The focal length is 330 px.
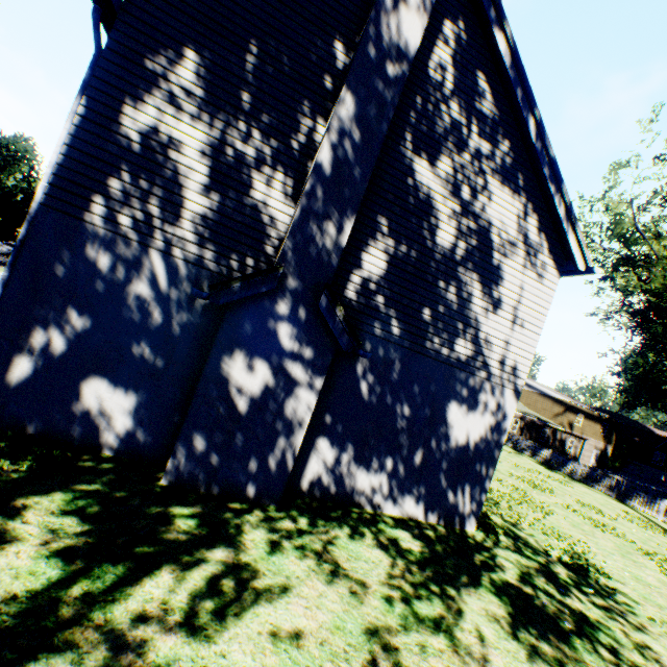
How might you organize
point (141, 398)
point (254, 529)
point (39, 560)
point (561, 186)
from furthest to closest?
point (561, 186)
point (141, 398)
point (254, 529)
point (39, 560)

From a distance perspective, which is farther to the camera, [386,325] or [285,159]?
[386,325]

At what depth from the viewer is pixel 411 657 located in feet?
12.4

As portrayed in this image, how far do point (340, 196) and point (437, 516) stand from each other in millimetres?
7249

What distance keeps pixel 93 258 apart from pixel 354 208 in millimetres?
4426

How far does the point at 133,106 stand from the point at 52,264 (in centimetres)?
284

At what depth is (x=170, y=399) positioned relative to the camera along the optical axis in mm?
5855

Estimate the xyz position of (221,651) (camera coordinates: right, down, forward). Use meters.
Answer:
(-1.03, 2.94, 3.08)

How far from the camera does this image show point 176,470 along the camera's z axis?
17.7 ft

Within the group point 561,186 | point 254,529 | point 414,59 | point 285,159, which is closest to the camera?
point 254,529

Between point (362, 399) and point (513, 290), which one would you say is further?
point (513, 290)

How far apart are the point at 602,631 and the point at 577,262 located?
7.25m

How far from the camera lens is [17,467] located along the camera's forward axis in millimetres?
4516

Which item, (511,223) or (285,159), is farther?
(511,223)

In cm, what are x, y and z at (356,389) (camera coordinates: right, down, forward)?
(48, 115, 689)

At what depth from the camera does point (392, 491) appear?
730cm

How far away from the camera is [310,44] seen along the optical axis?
20.2ft

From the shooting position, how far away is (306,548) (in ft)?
16.6

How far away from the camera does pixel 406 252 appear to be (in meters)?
7.02

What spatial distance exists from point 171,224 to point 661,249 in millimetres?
24196

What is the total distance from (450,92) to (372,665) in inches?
376

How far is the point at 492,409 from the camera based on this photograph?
7.96m

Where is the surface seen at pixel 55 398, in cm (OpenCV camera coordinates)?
(-446, 105, 536)
